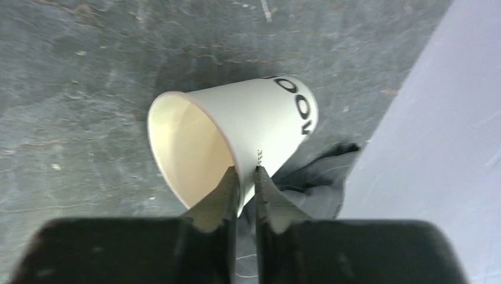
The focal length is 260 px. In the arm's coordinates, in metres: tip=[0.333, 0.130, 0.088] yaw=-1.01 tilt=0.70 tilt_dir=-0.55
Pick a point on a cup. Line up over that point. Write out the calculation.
Cup: at (238, 124)
Where the gripper would land: (194, 125)
Gap right in the image ≈ -0.002 m
Gap up in the image ≈ 0.029 m
Image right, in the arm's axes = (cos(yaw), sin(yaw)) = (cos(-1.01), sin(-1.01)) = (0.532, -0.847)
Image up, in the arm's axes = (-sin(yaw), cos(yaw)) = (0.847, 0.532)
Move = gap right × image right + gap up × image up = -0.002 × (0.532, -0.847) + 0.029 × (0.847, 0.532) = (0.023, 0.017) m
Target = tip + move = (0.333, 0.130) + (0.023, 0.017) = (0.356, 0.147) m
Distance to move = √(0.023² + 0.017²) = 0.029 m
Lined up before the move (within 0.02 m)? 0.029 ≥ 0.02, so no
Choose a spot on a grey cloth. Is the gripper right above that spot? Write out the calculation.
Grey cloth: at (328, 173)
Where the gripper would land: (194, 125)
Gap right in the image ≈ 0.221 m
Gap up in the image ≈ -0.174 m
Image right, in the arm's axes = (cos(yaw), sin(yaw)) = (cos(-1.01), sin(-1.01)) = (0.532, -0.847)
Image up, in the arm's axes = (-sin(yaw), cos(yaw)) = (0.847, 0.532)
Move = gap right × image right + gap up × image up = 0.221 × (0.532, -0.847) + (-0.174) × (0.847, 0.532) = (-0.030, -0.280) m
Target = tip + move = (0.333, 0.130) + (-0.030, -0.280) = (0.303, -0.150) m
Distance to move = √((-0.030)² + (-0.280)²) = 0.282 m
Lined up (within 0.02 m)? 0.282 ≥ 0.02, so no
